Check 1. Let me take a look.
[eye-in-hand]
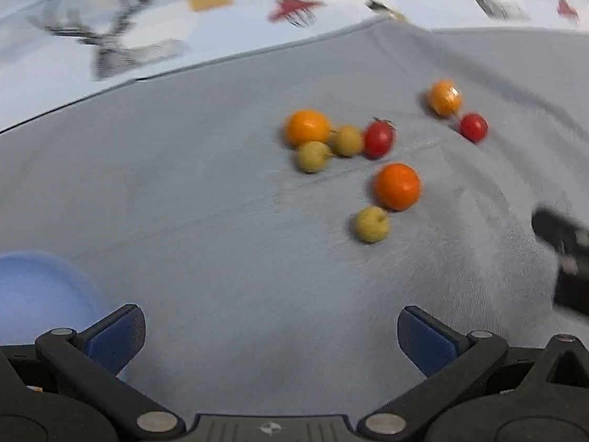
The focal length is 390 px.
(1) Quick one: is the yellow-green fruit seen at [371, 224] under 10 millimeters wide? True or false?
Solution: false
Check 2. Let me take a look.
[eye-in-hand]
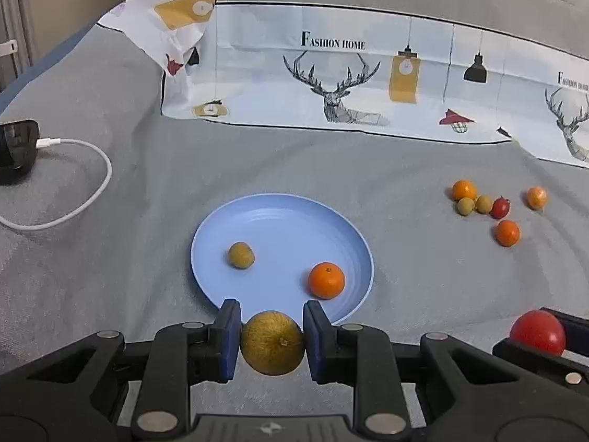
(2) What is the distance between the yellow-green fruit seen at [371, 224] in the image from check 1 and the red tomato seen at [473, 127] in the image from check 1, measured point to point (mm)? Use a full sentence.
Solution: Measured point to point, the yellow-green fruit seen at [371, 224] in the image from check 1 and the red tomato seen at [473, 127] in the image from check 1 are 166 millimeters apart.
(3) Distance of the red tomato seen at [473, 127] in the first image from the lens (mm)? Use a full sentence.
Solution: The estimated depth of the red tomato seen at [473, 127] in the first image from the camera is 339 millimeters.
